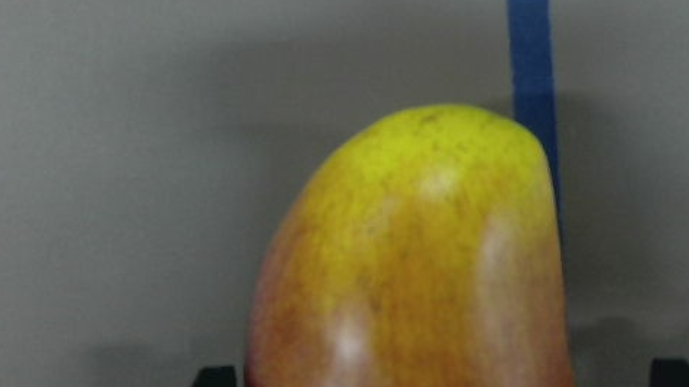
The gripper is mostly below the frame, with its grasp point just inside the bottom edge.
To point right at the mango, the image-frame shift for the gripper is up.
